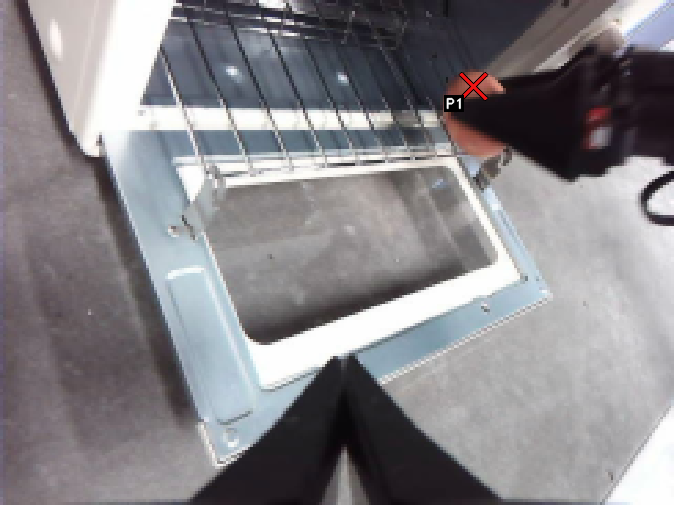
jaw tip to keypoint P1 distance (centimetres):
24.5
